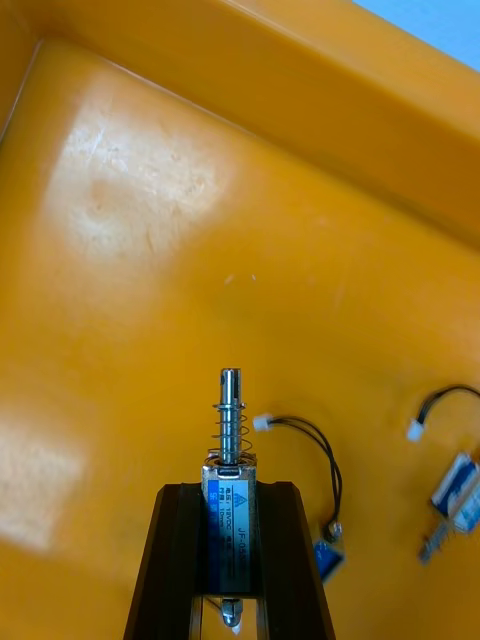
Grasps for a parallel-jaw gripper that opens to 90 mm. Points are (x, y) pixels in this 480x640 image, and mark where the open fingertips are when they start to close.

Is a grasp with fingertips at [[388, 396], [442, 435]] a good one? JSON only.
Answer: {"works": true}

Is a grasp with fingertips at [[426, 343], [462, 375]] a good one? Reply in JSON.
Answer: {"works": false, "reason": "misses"}

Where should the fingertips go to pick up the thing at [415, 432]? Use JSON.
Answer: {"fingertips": [[393, 397], [438, 433]]}

